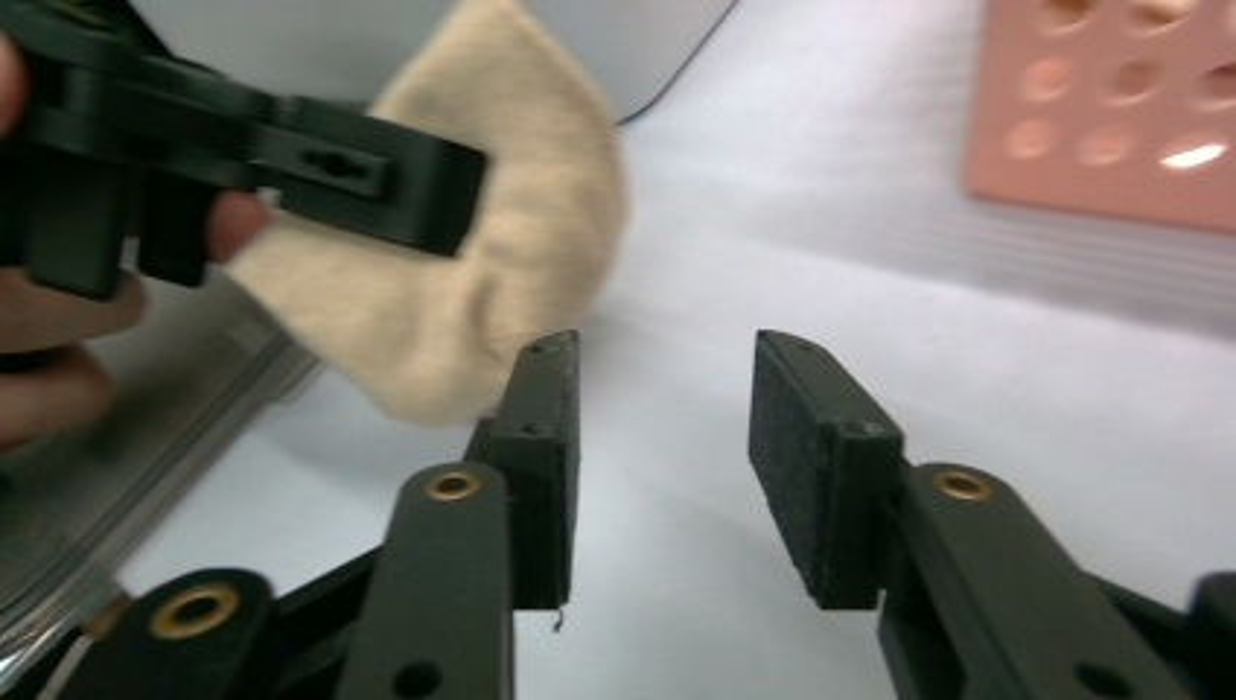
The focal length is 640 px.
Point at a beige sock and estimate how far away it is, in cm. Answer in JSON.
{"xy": [418, 322], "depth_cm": 13.6}
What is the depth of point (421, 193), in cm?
12.9
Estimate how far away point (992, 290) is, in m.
0.15
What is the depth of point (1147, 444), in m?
0.12
